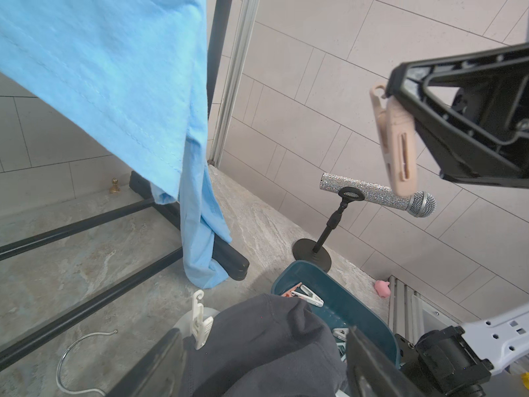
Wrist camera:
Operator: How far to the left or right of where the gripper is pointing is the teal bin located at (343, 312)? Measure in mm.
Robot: Right 170 mm.
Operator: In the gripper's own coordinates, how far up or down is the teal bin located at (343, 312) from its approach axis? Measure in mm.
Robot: Down 315 mm.
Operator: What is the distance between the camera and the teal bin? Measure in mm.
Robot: 477 mm.
